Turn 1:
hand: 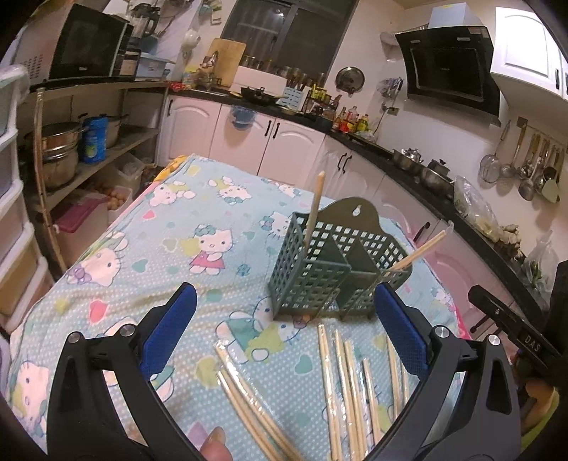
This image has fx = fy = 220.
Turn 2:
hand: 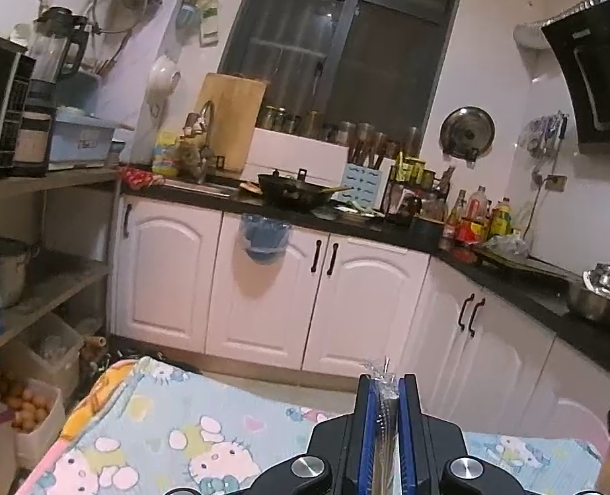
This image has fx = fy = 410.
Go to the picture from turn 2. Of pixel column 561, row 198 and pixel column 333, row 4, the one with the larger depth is pixel column 333, row 4.
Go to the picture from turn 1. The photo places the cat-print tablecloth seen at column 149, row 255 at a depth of 272 millimeters.
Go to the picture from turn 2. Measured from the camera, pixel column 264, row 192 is 1614 millimeters away.
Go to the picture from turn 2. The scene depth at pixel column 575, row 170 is 1486 millimeters.
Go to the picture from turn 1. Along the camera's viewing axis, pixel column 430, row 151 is 1204 millimeters out.
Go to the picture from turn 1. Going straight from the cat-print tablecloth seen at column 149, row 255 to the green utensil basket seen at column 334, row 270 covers 253 millimeters.
